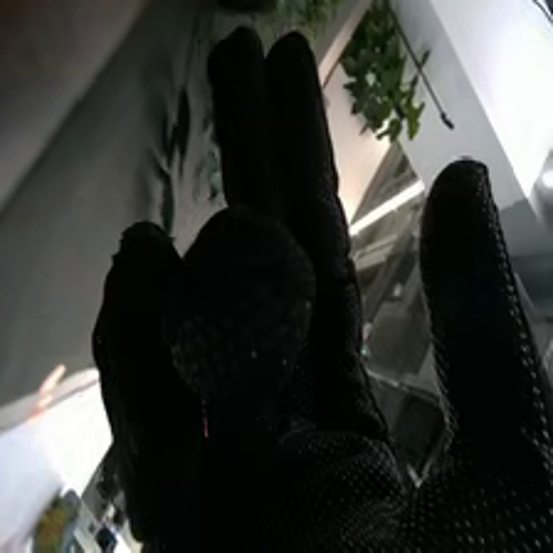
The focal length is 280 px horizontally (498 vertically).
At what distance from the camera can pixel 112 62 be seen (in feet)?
0.272

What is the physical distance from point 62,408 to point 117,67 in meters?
0.171

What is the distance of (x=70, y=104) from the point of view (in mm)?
78

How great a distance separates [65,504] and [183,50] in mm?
345

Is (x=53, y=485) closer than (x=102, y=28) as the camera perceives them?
No

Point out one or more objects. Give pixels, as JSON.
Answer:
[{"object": "leafy sprig", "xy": [381, 77]}]

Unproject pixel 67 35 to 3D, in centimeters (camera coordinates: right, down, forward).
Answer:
(-5.2, -3.3, 6.8)

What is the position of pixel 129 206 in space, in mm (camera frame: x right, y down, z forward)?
(-70, -18, 130)

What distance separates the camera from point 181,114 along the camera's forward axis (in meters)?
0.126

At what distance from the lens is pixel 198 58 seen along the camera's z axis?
117mm

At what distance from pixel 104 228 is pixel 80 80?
5.5 cm

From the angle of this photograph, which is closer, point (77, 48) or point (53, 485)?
point (77, 48)

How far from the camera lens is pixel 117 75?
0.087 metres

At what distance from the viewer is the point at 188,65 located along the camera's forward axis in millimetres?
114

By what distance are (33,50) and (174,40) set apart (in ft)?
0.147

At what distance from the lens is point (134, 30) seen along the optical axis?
0.084 metres

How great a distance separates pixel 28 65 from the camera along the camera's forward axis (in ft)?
0.210
